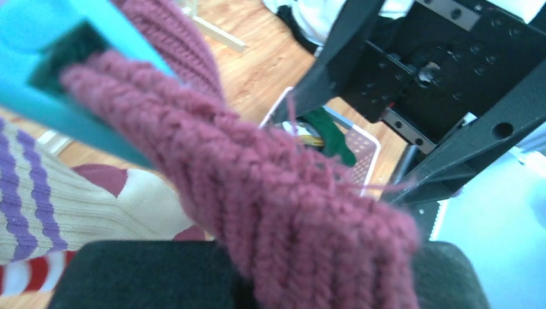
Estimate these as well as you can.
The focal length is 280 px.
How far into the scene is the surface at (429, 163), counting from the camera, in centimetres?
14.9 centimetres.
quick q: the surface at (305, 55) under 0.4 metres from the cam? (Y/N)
N.
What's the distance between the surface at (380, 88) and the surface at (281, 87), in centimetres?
44.4 centimetres.
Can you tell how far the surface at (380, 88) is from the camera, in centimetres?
20.6 centimetres.
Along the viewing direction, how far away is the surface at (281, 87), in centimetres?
63.2 centimetres.
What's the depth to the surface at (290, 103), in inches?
7.2 inches.
